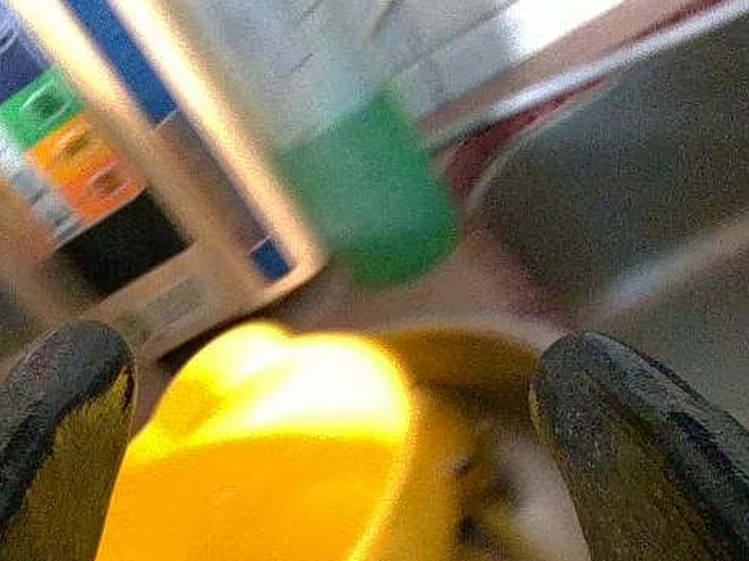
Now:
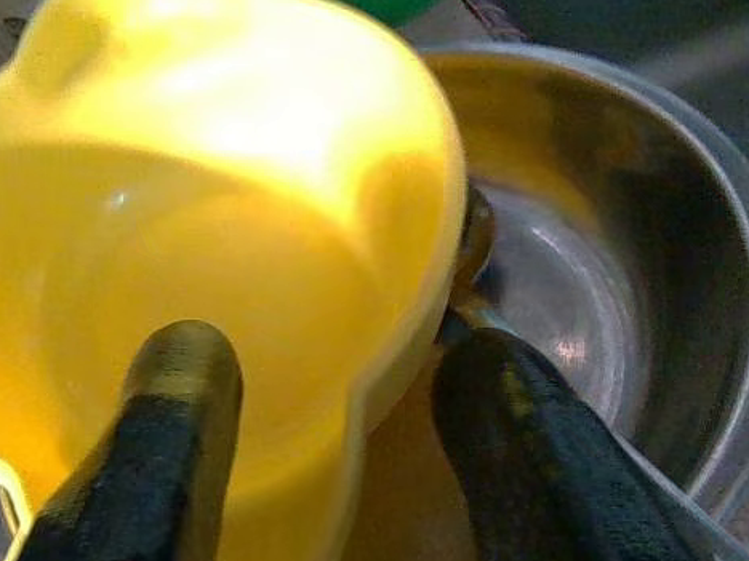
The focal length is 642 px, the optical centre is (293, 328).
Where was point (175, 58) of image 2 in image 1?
[228, 344]
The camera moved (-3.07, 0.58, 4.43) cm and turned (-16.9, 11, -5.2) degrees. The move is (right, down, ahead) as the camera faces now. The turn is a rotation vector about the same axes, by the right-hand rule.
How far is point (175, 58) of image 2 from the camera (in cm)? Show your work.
In image 1: (228, 344)
Lens distortion: small
With the camera's turn undone = (228, 344) rotated by (16.9, -11, 5.2) degrees = (101, 134)
Shift in y = 134 - 58 = 76 px
Pixels from centre = 134 - 328 = -194 px
Depth = (focal length · move down - pixels from centre · move ahead) / shift = (642 · 0.58 - (-194) · 4.43) / 76 = (372.36 - (-859.42)) / 76 = 1231.78 / 76 = 16.2 cm
